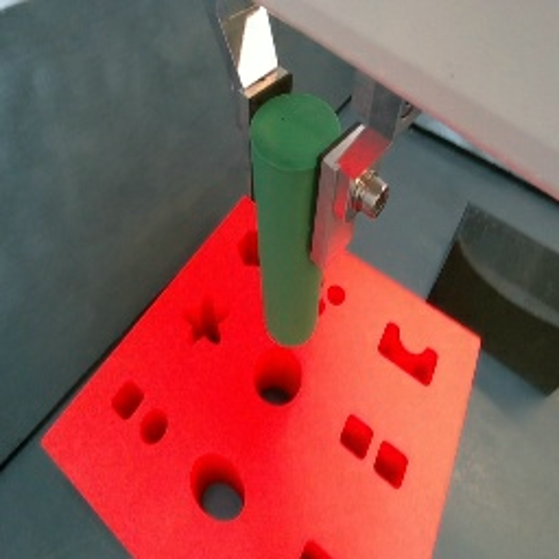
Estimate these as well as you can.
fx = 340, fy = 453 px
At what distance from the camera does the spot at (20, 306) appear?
around 26.2 centimeters
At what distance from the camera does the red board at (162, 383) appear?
around 24.1 centimeters
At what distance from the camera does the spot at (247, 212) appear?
around 32.7 centimeters
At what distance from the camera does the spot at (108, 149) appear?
around 30.4 centimeters
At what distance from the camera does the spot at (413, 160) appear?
around 46.3 centimeters
